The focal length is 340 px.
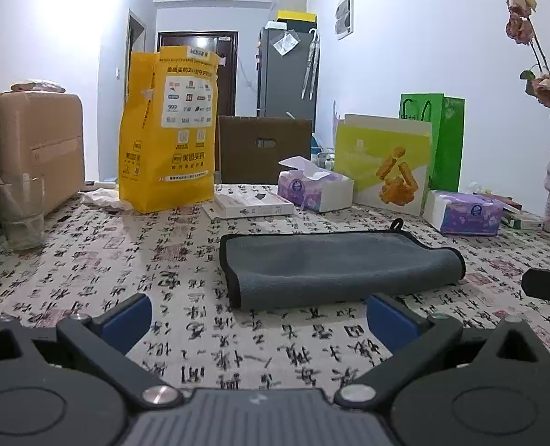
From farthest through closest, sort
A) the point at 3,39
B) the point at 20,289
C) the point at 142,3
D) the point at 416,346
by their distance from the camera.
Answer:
the point at 142,3, the point at 3,39, the point at 20,289, the point at 416,346

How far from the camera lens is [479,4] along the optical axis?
857 mm

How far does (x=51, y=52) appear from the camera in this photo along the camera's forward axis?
214.5 centimetres

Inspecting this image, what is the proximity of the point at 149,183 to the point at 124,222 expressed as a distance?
8.4 centimetres

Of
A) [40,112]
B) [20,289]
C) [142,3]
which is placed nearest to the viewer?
[20,289]

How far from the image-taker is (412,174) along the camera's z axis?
2.108 feet

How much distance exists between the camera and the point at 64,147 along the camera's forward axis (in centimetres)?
55.8

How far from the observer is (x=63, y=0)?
2.02 metres

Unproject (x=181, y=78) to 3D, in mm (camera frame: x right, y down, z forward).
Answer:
(-159, -249, 529)

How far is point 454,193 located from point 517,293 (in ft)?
0.93

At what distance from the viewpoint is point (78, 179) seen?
0.66 metres

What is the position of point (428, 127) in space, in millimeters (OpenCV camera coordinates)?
(318, -193, 625)

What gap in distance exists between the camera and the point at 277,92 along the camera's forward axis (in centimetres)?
307.9

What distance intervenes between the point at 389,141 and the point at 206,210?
1.280 ft

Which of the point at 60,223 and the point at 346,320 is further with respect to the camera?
the point at 60,223

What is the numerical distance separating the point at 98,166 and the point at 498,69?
2.84 meters

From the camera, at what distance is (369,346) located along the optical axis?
271mm

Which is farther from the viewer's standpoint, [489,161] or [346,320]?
[489,161]

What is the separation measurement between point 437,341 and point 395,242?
411 millimetres

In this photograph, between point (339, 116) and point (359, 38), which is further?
point (339, 116)

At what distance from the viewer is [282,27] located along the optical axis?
2.88 m

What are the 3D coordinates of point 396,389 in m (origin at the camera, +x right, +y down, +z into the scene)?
(0.026, 0.035, 0.062)

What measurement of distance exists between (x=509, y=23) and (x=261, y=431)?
83.3 centimetres
